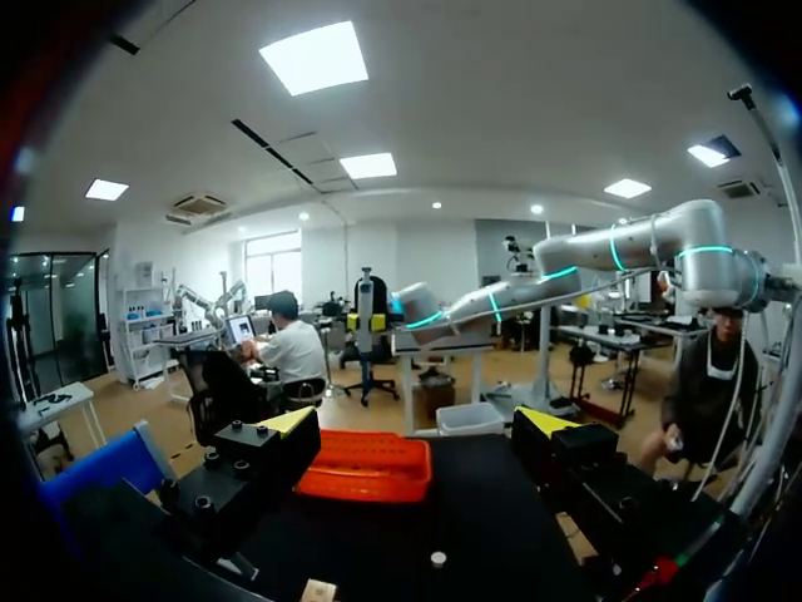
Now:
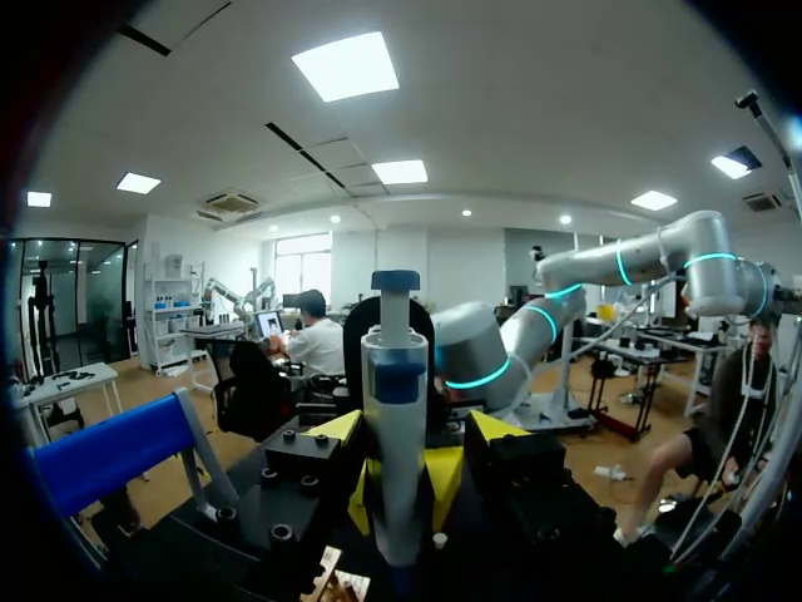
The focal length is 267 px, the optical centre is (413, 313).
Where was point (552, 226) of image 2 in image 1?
[523, 216]
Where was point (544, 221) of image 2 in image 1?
[515, 211]
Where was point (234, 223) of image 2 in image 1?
[203, 226]
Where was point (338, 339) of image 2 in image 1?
[312, 340]
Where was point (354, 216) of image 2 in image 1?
[322, 213]
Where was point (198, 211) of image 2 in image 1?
[167, 215]
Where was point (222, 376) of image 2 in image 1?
[196, 388]
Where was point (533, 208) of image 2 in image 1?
[504, 199]
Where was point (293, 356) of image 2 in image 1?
[267, 361]
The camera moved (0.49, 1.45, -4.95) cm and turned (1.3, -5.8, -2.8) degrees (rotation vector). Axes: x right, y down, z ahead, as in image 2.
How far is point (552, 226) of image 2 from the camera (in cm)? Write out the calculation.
Match in image 1: (523, 216)
Lens distortion: too large to triangulate
Depth: about 462.6 cm
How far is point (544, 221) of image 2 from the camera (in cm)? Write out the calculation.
Match in image 1: (515, 211)
Lens distortion: too large to triangulate
Depth: about 432.9 cm
